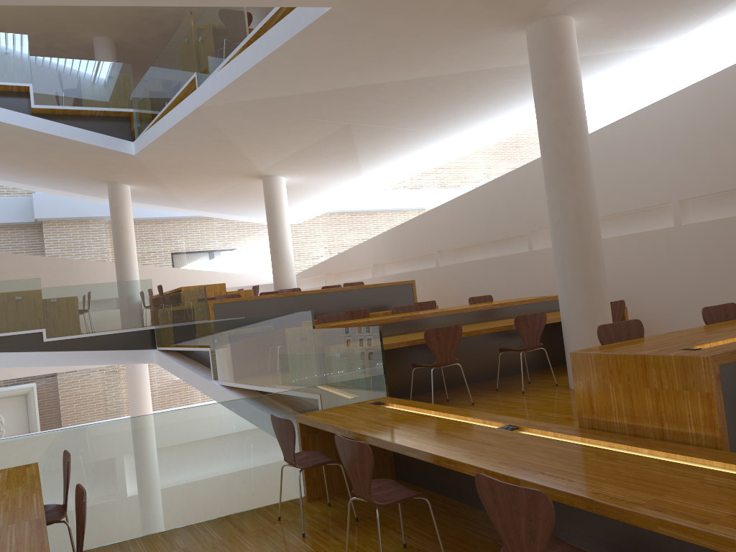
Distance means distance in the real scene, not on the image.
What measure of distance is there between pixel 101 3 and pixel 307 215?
10921 mm

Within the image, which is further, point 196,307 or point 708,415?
point 196,307

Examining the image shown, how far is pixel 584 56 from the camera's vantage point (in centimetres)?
675

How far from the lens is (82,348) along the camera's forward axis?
10054mm

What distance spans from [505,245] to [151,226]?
914 cm

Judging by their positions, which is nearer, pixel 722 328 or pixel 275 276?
pixel 722 328

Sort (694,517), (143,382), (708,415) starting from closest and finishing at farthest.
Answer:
(694,517), (708,415), (143,382)

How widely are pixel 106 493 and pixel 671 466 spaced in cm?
332

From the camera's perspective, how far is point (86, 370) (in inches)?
555

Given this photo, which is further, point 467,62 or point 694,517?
point 467,62

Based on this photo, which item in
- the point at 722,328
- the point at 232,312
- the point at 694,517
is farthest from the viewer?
the point at 232,312

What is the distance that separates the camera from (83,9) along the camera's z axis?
11.7 metres

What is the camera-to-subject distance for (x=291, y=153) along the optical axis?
1022 cm

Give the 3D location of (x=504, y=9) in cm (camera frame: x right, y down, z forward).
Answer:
(115, -223, 533)

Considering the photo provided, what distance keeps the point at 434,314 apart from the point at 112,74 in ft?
23.7

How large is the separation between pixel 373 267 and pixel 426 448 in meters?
9.35

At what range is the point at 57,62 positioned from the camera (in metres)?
10.0

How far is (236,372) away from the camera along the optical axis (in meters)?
7.51

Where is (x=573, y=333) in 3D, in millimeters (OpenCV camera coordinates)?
(1788, 496, 5533)

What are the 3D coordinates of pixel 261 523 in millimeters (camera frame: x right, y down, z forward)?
(-690, 1602, 4123)

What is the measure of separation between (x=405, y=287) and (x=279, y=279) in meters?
3.03

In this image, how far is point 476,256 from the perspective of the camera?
9.96 m

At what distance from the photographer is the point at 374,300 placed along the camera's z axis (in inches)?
371
